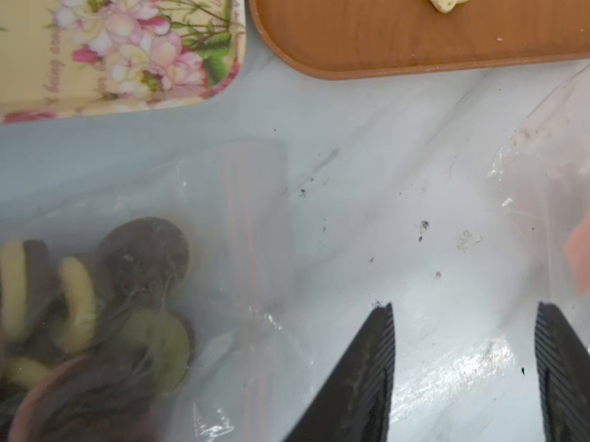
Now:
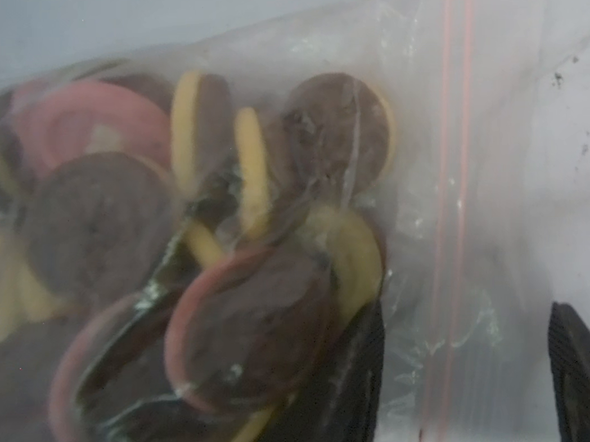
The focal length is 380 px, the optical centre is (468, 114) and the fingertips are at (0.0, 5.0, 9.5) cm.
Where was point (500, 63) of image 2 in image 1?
[266, 189]
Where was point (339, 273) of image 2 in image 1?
[154, 355]
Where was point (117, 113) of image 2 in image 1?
out of view
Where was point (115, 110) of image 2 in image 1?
out of view
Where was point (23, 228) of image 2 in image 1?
out of view
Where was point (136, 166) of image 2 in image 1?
out of view
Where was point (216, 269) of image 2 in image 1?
[46, 381]
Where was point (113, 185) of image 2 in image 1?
out of view
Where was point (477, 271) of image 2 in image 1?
[269, 320]
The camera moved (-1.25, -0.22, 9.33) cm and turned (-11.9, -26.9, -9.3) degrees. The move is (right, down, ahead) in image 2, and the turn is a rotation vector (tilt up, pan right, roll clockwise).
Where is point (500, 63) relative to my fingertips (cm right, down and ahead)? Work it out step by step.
Match in image 1: (266, 189)
Lens distortion: small
Corrected for the turn = (266, 189) rotated by (11.9, 26.9, 9.3) degrees = (460, 88)
Shift in x = 460 − 500 = -40 px
Pixels from centre = 460 − 468 = -8 px
Depth = (focal length × move right − pixels from centre × move ahead) ÷ shift = (380 × (-1.25) − (-8) × 9.33) ÷ (-40) = (-475 − (-74.64)) ÷ (-40) = -400.36 ÷ (-40) = 10.0 cm
Right of the camera = (x − centre x) × depth ÷ focal length = (500 − 468) × 10.0 ÷ 380 = 0.8 cm
Down from the camera = (y − centre y) × depth ÷ focal length = (63 − 114) × 10.0 ÷ 380 = -1.3 cm
From the fingertips = (right, down, depth) − fingertips = (0.8, -1.3, 10.0) − (0.0, 5.0, 9.5) = (0.8, -6.3, 0.5) cm
Between the fingers? no
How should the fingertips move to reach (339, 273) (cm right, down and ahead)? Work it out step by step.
Match in image 1: (154, 355)
Lens distortion: small, but non-square pixels can throw off triangulation
Estimated depth ≈ 9.0 cm
Right of the camera ≈ -3.1 cm
Down from the camera ≈ 3.5 cm
From the fingertips = (right, down, depth) − fingertips = (-3.1, 3.5, 9.0) − (0.0, 5.0, 9.5) = (-3.1, -1.5, -0.5) cm
Between the fingers? maybe
